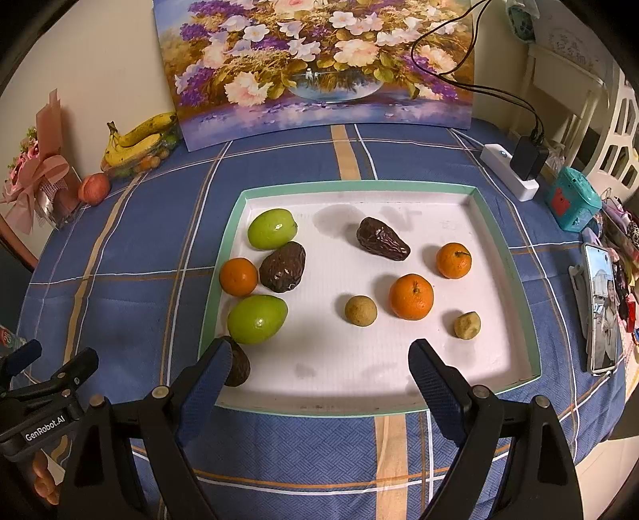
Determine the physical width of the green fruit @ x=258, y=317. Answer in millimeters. 37 millimeters.
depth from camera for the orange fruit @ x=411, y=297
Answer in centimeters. 18.2 centimeters.
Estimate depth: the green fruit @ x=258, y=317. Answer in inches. 7.3 inches.
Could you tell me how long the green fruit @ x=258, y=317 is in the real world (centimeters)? 5.2 centimeters.
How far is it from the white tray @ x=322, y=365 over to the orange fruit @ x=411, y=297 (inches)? 3.6 inches.
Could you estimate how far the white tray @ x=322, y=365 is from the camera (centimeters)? 19.2 centimeters.
